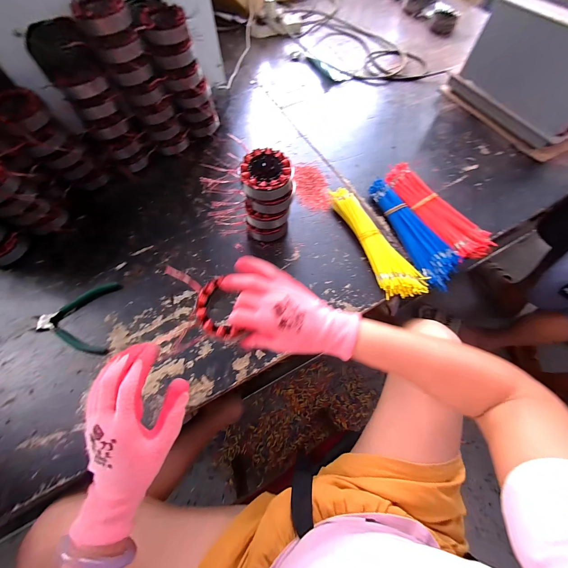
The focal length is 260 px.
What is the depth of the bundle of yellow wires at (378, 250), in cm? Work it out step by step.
Edge pixels: (329, 191), (420, 294)
True size ≈ 27.6 cm
Size in the image = √((420 − 329)² + (294 − 191)²) = 137 px
Distance = focal length × true size ÷ size in the image = 260 × 27.6 ÷ 137 = 52.4 cm
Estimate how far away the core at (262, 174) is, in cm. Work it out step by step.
Edge pixels: (266, 148), (266, 201)
True size ≈ 8.9 cm
Size in the image = 201 − 148 = 53 px
Distance = focal length × true size ÷ size in the image = 260 × 8.9 ÷ 53 = 43.7 cm
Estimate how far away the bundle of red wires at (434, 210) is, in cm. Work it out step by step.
Edge pixels: (388, 172), (486, 255)
True size ≈ 27.0 cm
Size in the image = √((486 − 388)² + (255 − 172)²) = 128 px
Distance = focal length × true size ÷ size in the image = 260 × 27.0 ÷ 128 = 54.8 cm
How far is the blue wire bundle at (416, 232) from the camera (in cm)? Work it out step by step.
Edge pixels: (368, 193), (450, 276)
True size ≈ 23.7 cm
Size in the image = √((450 − 368)² + (276 − 193)²) = 117 px
Distance = focal length × true size ÷ size in the image = 260 × 23.7 ÷ 117 = 52.7 cm
